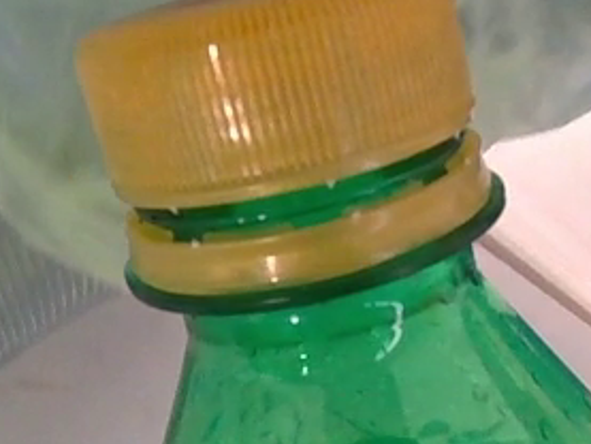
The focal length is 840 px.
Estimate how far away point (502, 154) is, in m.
0.694
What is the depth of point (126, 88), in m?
0.069
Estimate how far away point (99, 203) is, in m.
0.173
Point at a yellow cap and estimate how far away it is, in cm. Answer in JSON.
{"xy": [291, 82], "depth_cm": 6.6}
